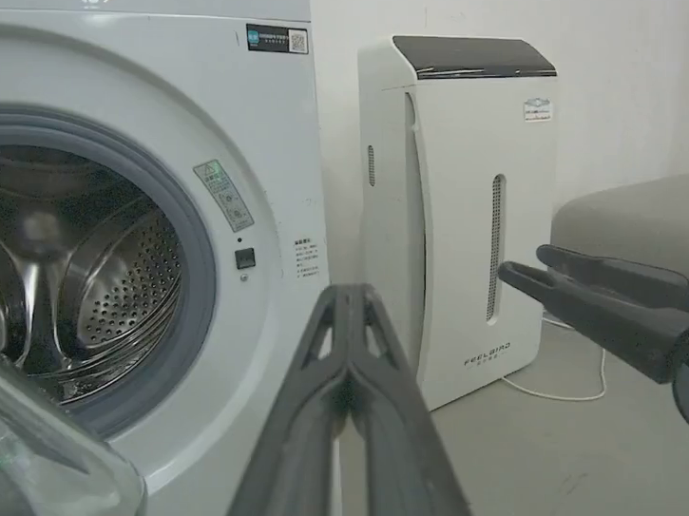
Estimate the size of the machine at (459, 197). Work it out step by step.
Real size ≈ 73.8 cm
Opposite edges: (457, 37), (462, 395)
Size in the image = sqrt((462 - 457)^2 + (395 - 37)^2) = 358 px
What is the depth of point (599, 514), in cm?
73.9
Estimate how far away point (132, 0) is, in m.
0.392
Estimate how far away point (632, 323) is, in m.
0.171
